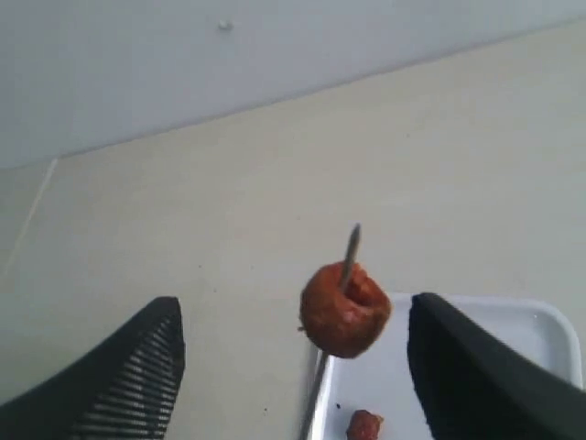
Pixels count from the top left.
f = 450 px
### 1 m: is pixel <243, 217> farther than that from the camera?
No

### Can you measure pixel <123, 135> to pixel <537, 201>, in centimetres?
62.9 cm

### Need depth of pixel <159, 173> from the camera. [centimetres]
67.5 cm

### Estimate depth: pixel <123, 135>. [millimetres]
760 mm

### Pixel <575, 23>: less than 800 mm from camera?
Yes

